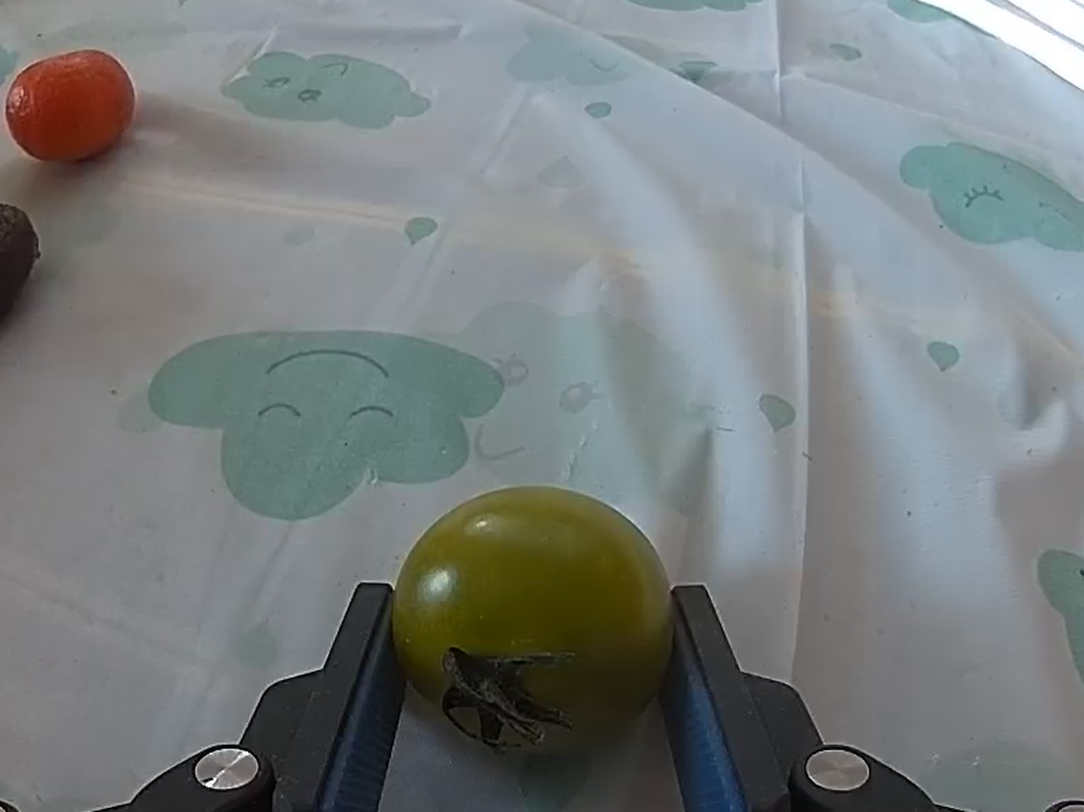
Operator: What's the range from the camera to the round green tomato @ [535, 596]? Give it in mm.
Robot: 101 millimetres
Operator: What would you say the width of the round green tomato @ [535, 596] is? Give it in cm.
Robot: 3.6 centimetres
